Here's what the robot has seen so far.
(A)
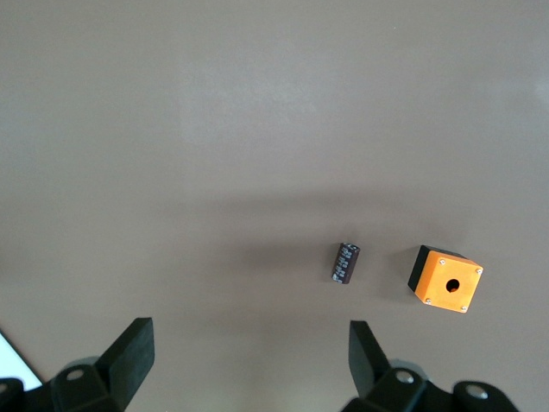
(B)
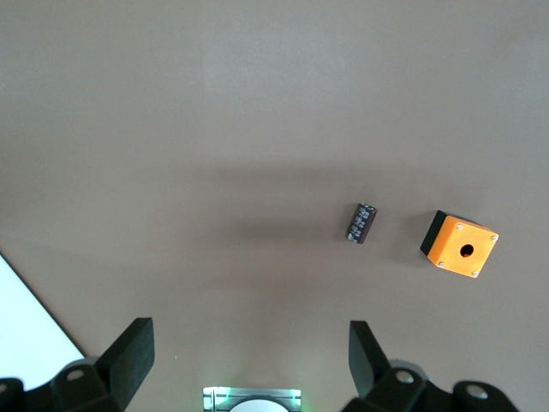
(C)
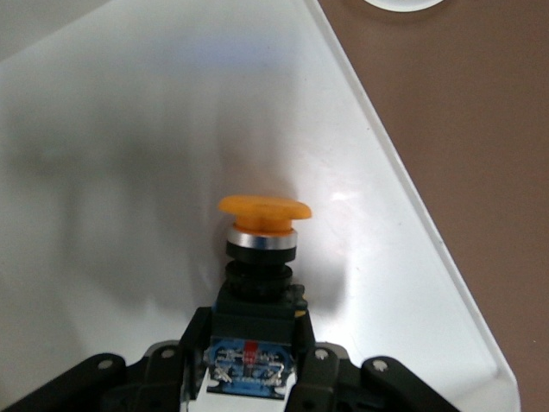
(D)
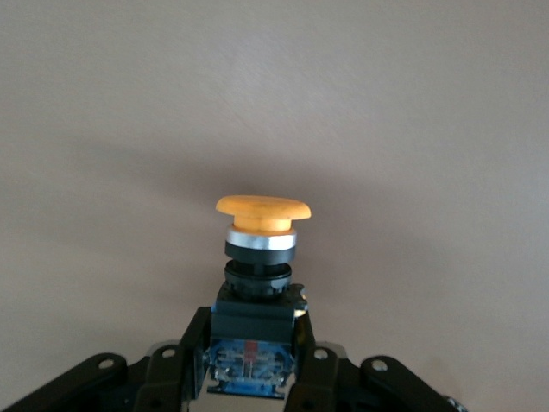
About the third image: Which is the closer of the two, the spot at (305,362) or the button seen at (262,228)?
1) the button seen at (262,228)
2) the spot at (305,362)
2) the spot at (305,362)
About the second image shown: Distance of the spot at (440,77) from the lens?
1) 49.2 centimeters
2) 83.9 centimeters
1) 49.2 centimeters
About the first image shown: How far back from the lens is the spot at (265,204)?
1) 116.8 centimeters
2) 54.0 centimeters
2) 54.0 centimeters
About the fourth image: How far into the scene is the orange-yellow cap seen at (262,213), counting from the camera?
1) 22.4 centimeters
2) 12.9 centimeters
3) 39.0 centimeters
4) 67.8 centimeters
2) 12.9 centimeters
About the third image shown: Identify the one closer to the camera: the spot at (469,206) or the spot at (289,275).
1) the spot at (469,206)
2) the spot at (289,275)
2) the spot at (289,275)
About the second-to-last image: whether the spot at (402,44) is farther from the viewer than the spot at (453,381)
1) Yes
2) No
1) Yes
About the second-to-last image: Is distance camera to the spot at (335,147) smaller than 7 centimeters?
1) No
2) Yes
1) No
